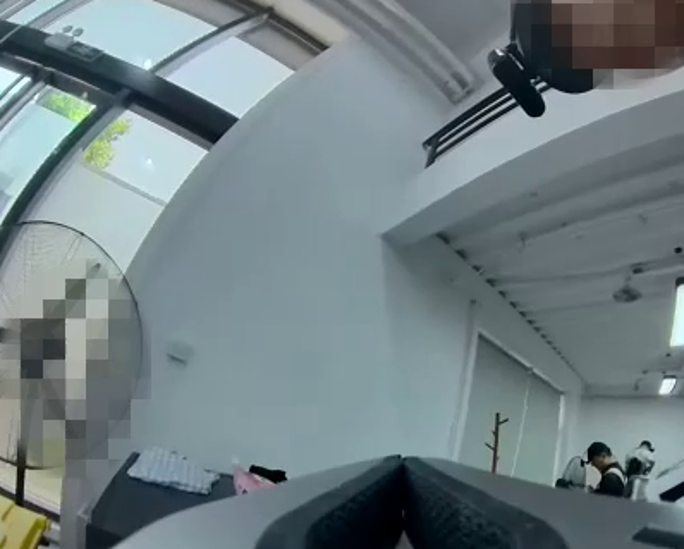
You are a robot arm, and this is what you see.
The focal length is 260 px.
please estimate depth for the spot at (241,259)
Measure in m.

1.480

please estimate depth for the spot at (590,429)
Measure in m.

3.238

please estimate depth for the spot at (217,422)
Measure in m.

1.165

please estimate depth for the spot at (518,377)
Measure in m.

2.764

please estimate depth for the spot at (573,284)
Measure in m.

1.933

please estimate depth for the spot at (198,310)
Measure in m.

1.298

